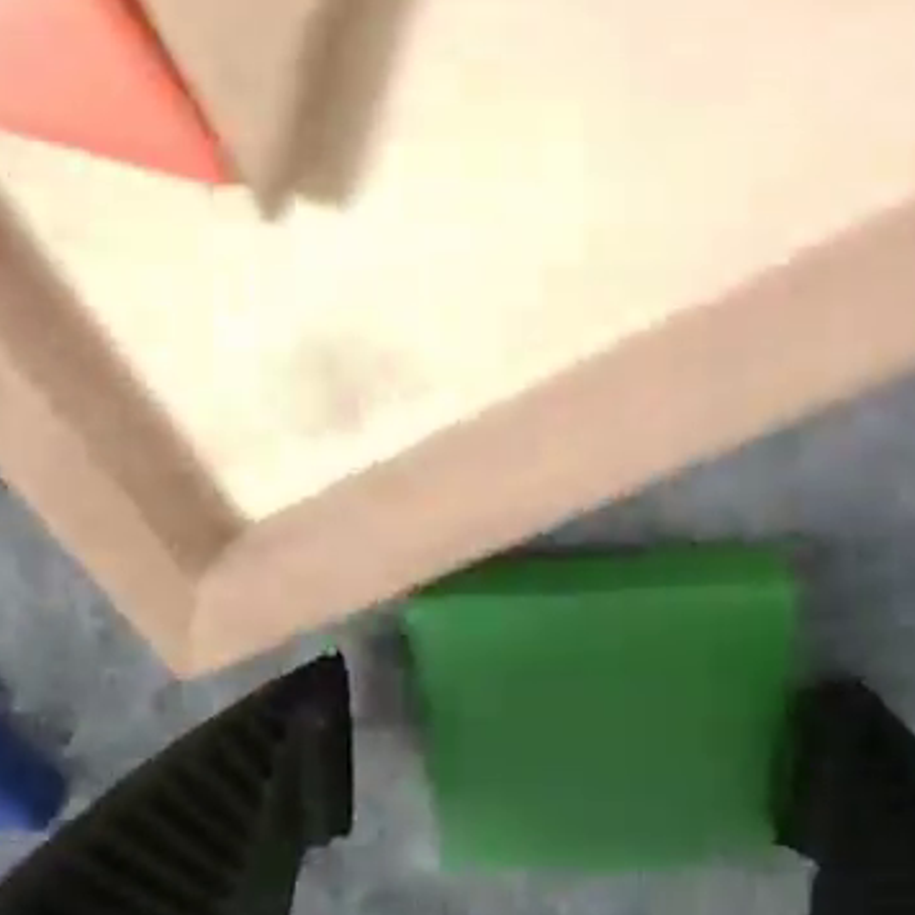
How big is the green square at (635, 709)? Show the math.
True span ≈ 3.6 cm
Opposite edges: (427, 724), (791, 699)
Apparent span = √((791 − 427)² + (724 − 699)²) = 365 px
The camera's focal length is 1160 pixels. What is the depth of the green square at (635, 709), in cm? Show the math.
Distance from the camera = focal length × true span ÷ apparent span = 1160 × 3.6 ÷ 365 = 11.4 cm
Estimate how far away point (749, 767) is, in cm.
12.0
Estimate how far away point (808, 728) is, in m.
0.117
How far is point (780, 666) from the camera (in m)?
0.113
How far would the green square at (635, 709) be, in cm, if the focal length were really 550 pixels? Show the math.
Distance from the camera = focal length × true span ÷ apparent span = 550 × 3.6 ÷ 365 = 5.4 cm
